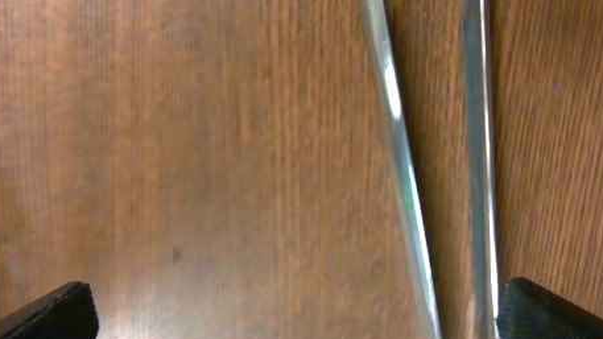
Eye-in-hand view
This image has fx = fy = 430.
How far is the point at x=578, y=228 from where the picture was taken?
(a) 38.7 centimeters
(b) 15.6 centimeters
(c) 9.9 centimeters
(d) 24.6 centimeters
b
